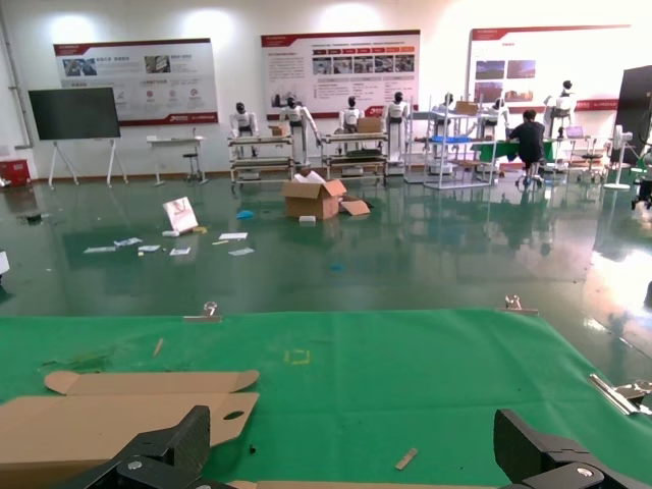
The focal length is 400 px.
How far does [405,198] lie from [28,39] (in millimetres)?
6510

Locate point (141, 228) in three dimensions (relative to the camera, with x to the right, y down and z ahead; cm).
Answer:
(-210.5, -20.7, 447.3)

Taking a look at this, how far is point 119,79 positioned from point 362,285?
5.969 meters

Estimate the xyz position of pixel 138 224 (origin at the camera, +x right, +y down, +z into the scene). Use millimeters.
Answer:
(-2234, -264, 4669)

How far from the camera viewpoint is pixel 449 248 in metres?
3.829

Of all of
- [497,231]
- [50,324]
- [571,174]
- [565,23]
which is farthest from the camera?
[571,174]

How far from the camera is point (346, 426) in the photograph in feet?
1.591

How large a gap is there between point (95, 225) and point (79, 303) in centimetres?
224.3

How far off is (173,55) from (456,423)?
7.399 m

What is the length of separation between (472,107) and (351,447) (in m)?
7.069

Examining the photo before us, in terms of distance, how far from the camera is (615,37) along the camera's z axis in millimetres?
6327

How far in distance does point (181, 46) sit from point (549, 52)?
597.3 cm

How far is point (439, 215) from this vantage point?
16.254 ft

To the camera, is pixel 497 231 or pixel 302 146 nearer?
pixel 497 231

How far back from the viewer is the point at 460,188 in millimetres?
6434

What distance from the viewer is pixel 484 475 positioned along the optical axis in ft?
1.343

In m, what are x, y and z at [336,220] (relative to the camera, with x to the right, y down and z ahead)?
(0.101, -0.318, 4.799)

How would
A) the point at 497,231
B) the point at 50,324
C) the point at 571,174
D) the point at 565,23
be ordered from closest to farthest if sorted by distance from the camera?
the point at 50,324, the point at 497,231, the point at 565,23, the point at 571,174

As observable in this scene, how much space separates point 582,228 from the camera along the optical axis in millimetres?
4301

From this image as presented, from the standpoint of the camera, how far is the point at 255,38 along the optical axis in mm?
6508

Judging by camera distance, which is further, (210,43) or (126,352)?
(210,43)

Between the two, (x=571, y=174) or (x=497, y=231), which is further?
(x=571, y=174)

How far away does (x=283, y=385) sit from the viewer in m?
0.563
